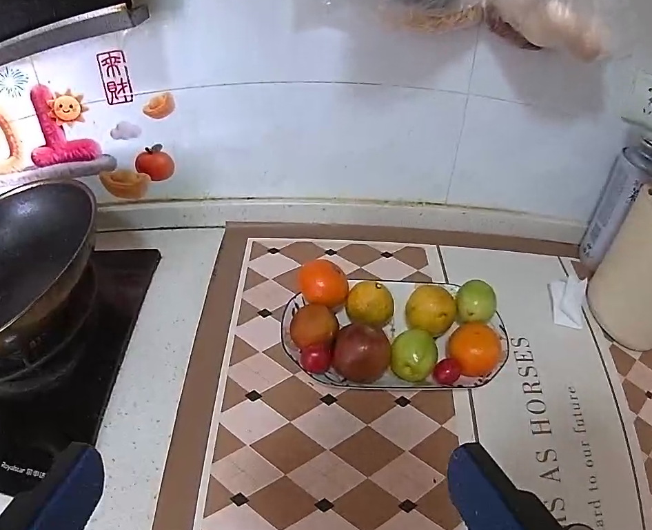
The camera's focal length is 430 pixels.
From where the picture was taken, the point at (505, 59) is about 0.482 m away.
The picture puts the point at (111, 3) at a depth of 0.346 m.
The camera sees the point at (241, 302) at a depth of 0.548 m.
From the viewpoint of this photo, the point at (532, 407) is 0.447 m away.
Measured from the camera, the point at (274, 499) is 0.364 m away.
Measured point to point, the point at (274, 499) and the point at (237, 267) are 0.333 m apart.
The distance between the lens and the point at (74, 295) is 0.450 m.
